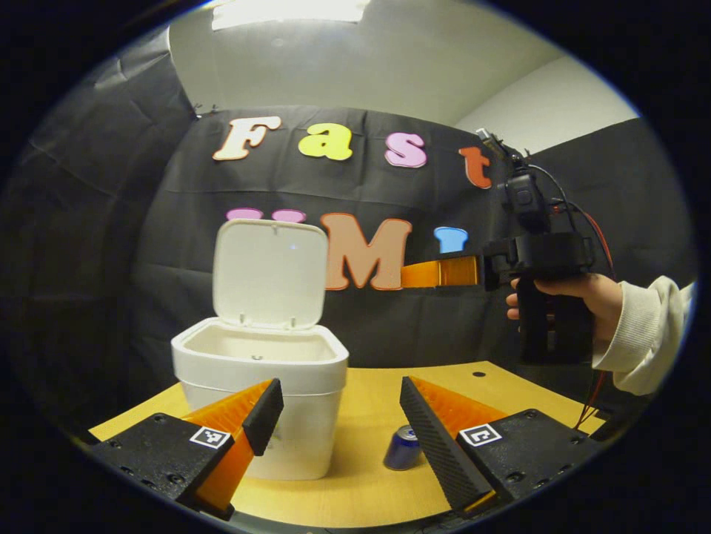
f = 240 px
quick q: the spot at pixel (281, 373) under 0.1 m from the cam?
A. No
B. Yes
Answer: A.
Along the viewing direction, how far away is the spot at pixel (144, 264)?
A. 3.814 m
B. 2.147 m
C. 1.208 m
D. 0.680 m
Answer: D.
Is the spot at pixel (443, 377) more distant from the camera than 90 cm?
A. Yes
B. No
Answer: B.
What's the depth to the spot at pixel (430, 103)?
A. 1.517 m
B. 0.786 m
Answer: A.
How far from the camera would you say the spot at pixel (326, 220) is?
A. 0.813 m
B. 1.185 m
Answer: A.
